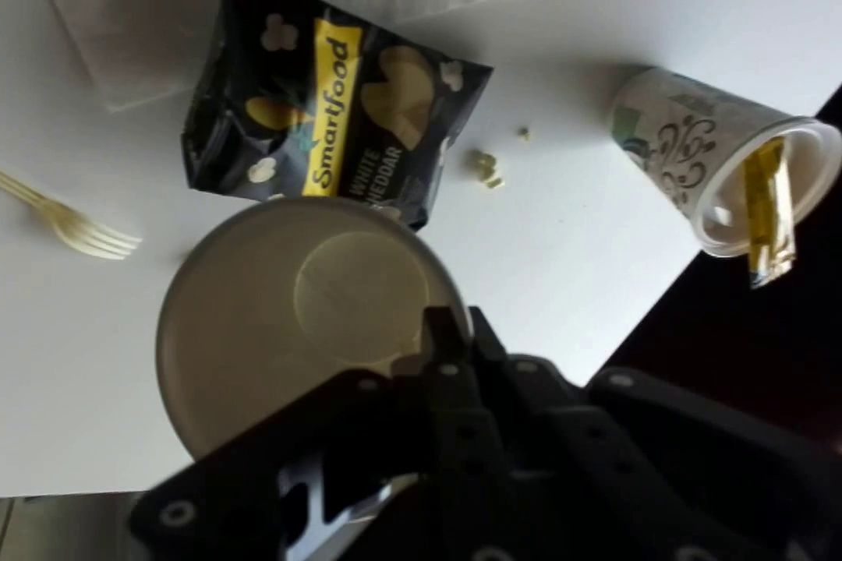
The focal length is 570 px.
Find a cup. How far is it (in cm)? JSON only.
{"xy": [688, 129], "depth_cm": 35.8}
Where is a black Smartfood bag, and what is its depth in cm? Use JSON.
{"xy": [330, 110], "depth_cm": 33.0}
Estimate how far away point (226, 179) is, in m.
0.32
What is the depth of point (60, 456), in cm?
52.4
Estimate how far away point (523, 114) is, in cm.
40.9
